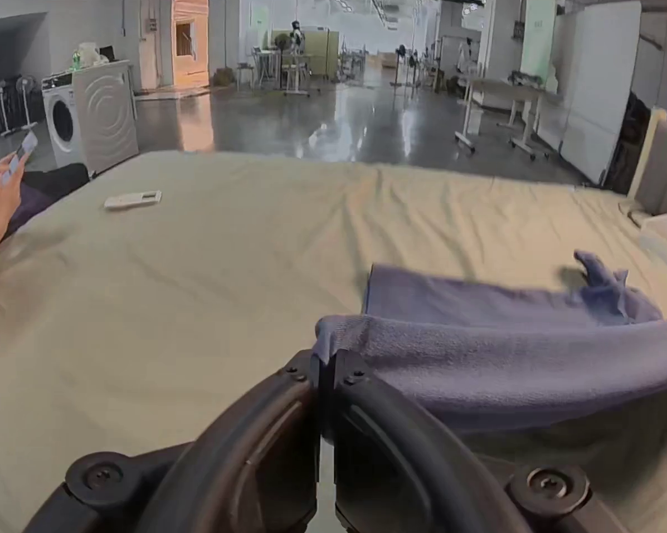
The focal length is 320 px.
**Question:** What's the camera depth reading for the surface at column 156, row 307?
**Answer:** About 44.4 cm

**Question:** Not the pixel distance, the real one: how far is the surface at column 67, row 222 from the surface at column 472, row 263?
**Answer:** About 95.0 cm

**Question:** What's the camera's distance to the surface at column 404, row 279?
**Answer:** About 51.9 cm

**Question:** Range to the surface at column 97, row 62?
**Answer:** About 173.2 cm

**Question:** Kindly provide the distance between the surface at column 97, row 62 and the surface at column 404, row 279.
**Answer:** About 290.2 cm

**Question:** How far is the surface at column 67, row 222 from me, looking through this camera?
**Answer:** About 62.1 cm

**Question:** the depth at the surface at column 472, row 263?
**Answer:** About 56.4 cm

